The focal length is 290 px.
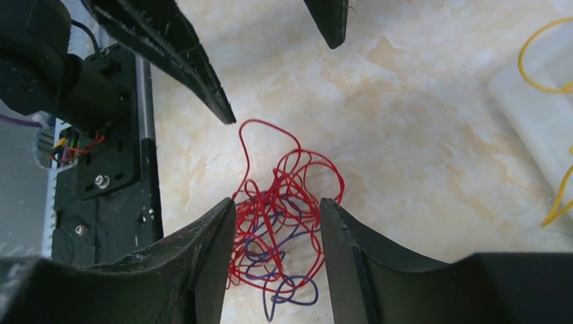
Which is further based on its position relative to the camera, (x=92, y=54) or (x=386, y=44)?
(x=92, y=54)

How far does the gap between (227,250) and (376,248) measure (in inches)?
2.66

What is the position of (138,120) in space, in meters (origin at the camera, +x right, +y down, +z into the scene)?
(-0.163, -0.048, 0.318)

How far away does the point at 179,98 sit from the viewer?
31.8cm

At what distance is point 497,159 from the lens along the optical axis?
0.686 feet

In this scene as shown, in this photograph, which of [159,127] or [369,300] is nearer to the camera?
[369,300]

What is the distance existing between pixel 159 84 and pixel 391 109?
25.5 cm

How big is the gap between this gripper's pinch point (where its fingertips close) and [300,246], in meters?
0.09

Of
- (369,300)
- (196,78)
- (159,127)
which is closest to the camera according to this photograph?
(369,300)

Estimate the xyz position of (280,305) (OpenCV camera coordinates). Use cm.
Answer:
(-0.5, 10.5, 21.7)

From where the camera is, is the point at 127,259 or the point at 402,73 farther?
the point at 402,73

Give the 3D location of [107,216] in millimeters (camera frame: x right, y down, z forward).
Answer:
(-177, 52, 285)

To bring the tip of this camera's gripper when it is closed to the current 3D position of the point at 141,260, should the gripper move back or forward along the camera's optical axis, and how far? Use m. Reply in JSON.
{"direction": "back", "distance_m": 0.077}

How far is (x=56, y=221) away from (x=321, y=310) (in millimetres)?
275

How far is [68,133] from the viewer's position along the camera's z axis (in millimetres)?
338

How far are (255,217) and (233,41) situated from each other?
0.662 ft

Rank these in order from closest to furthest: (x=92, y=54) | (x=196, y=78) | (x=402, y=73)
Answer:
(x=196, y=78) < (x=402, y=73) < (x=92, y=54)

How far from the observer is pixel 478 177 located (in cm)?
20.9

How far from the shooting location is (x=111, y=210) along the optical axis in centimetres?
28.7

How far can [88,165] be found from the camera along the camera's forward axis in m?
0.30

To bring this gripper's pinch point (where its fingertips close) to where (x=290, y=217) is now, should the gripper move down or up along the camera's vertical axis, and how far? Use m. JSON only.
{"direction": "down", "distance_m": 0.023}

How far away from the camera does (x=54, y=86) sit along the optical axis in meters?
0.24

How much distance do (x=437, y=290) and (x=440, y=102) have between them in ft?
0.74

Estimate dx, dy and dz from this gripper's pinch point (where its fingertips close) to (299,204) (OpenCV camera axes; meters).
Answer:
(0.015, 0.012, 0.089)

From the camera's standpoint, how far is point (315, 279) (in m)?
0.22

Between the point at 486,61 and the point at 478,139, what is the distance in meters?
0.07

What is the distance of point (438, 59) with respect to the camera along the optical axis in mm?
249
